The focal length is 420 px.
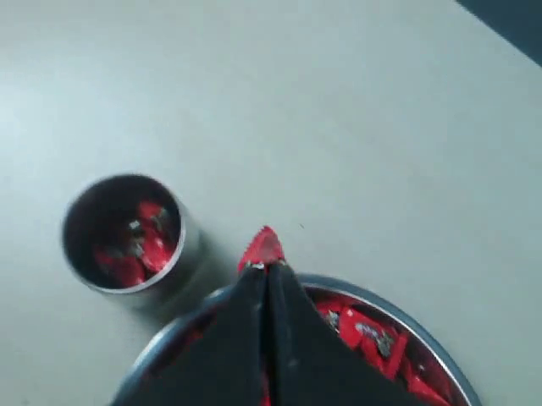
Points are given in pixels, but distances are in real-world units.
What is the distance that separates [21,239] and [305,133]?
0.22 m

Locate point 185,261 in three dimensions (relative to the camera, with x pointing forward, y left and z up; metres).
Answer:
(0.249, 0.050, -0.046)

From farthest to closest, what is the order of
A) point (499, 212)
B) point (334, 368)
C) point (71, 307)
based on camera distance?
point (499, 212), point (71, 307), point (334, 368)

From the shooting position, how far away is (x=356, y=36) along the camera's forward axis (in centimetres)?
37.1

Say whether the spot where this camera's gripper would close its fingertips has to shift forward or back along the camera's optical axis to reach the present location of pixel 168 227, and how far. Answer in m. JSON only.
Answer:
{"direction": "forward", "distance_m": 0.137}

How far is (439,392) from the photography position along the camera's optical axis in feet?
0.87

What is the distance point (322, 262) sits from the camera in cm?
30.6

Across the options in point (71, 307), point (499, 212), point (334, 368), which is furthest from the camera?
point (499, 212)

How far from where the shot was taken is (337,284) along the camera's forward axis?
0.27 meters

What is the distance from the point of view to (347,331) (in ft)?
0.86

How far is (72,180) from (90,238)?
0.281 ft

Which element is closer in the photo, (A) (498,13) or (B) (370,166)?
(B) (370,166)

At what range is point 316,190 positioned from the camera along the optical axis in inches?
12.73

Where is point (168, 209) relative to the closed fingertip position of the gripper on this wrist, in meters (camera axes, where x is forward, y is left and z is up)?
(0.136, 0.062, 0.017)

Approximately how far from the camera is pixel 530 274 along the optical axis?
0.31 m

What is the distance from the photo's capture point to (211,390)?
2.43 inches

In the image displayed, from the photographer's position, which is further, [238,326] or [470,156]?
[470,156]

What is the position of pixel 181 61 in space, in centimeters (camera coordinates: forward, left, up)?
(35.2, 7.4, 10.4)

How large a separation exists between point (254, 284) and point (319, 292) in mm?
175

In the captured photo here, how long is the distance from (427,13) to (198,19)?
20.7 cm

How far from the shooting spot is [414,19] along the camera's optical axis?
382 mm

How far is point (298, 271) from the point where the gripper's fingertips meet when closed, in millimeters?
187

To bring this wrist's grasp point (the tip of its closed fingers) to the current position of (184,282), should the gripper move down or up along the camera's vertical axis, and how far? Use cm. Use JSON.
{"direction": "down", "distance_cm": 3.3}

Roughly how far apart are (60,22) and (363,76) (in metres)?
0.26

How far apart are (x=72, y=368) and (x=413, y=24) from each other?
15.13 inches

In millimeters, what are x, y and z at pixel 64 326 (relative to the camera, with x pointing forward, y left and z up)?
(283, 137, -95)

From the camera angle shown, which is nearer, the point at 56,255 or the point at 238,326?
the point at 238,326
